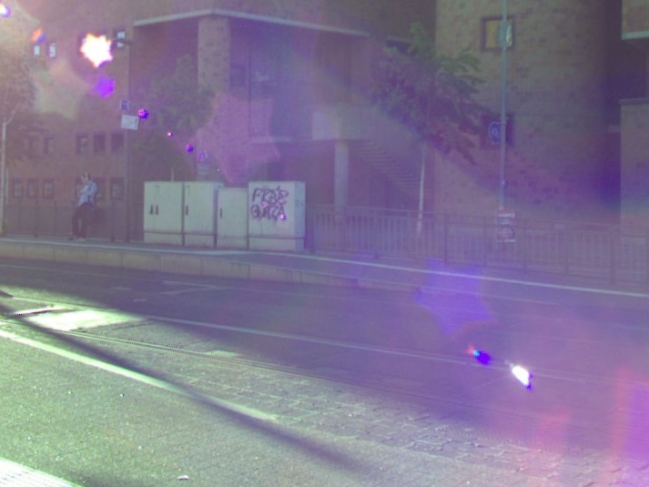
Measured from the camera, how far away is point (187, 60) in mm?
40387

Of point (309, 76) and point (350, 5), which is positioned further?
point (309, 76)

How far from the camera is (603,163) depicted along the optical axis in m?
33.3

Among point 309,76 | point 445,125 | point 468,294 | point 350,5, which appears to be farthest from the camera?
point 309,76

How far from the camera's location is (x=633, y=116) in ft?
97.0

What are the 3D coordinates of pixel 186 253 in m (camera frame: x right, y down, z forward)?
(-2.87, 0.20, 18.53)

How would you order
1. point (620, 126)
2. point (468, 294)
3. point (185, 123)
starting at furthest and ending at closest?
1. point (620, 126)
2. point (185, 123)
3. point (468, 294)

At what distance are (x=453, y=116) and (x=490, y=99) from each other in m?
4.98

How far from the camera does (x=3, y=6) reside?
42.9 m

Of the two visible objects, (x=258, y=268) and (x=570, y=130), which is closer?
(x=258, y=268)

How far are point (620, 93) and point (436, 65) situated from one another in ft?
39.8

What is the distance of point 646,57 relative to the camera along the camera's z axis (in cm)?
3545

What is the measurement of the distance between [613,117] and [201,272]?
2562 centimetres

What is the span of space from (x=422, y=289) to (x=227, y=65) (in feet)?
79.2

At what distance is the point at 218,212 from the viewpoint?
18.8 metres

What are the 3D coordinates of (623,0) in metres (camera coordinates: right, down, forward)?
(10.86, -8.71, 34.04)

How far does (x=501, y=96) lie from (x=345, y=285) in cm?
1947

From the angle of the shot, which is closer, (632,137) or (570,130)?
(632,137)

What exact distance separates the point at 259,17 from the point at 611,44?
44.1ft

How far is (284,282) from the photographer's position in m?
14.6

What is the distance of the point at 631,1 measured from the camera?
2941 cm

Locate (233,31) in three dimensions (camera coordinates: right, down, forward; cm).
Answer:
(-390, -878, 3806)

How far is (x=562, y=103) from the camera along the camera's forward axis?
31.7 meters
